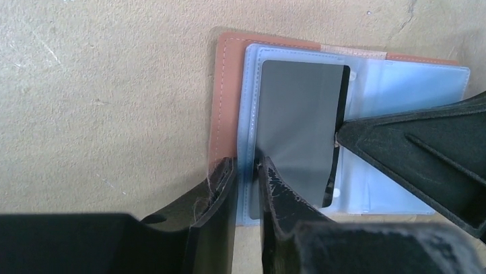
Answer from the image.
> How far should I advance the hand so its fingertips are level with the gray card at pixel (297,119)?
0.9 in
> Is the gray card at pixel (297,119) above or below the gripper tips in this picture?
above
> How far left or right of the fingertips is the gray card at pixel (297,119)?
1.0 in to the right
